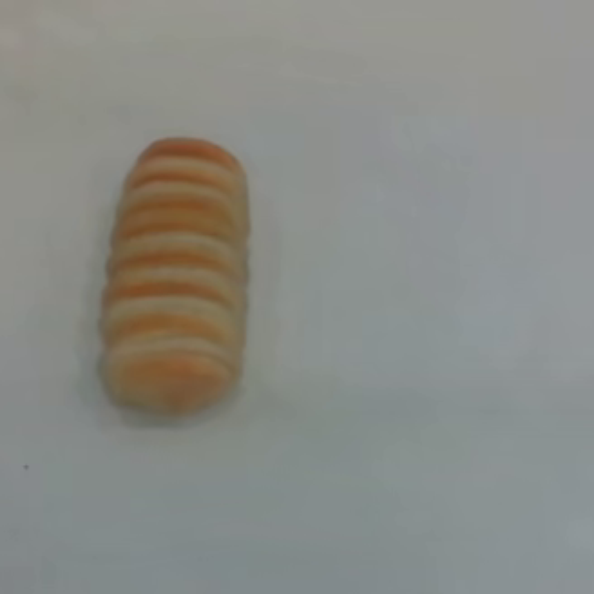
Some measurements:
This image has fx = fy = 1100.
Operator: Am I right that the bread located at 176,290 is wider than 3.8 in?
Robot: No.
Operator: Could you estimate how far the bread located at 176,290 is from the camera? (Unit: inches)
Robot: 18.6
